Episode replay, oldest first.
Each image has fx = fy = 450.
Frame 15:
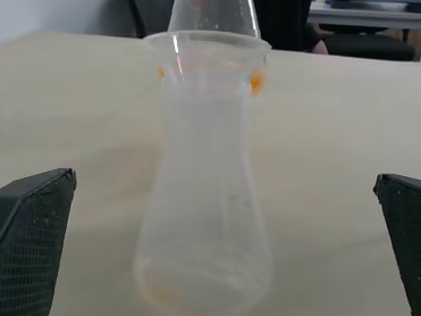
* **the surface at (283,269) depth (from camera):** 279 mm
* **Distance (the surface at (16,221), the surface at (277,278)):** 225 mm
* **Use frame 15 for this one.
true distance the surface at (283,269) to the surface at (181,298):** 68 mm
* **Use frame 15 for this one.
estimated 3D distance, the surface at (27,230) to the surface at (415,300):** 72 mm
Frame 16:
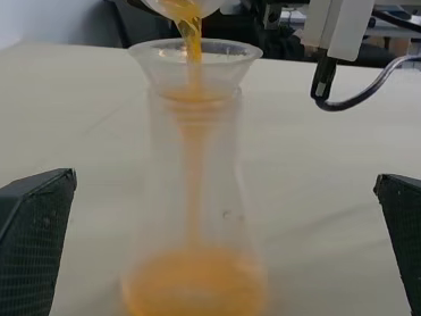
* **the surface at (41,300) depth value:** 77 mm
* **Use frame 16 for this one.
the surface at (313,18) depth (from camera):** 207 mm
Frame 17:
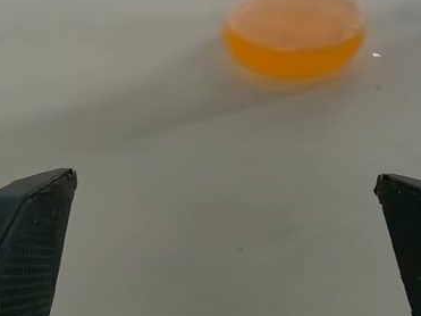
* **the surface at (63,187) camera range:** 94 mm
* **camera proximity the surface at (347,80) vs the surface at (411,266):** the surface at (411,266)
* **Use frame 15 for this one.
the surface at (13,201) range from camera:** 73 mm
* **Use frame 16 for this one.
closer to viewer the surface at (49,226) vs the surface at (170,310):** the surface at (49,226)
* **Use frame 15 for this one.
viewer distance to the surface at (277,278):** 273 mm
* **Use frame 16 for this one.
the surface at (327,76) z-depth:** 239 mm
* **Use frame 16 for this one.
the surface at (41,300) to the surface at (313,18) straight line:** 175 mm
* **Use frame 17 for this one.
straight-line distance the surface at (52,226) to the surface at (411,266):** 70 mm
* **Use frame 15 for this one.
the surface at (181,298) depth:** 256 mm
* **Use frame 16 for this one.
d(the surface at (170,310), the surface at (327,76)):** 151 mm
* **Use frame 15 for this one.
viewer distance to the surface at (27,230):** 73 mm
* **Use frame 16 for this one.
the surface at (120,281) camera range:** 267 mm
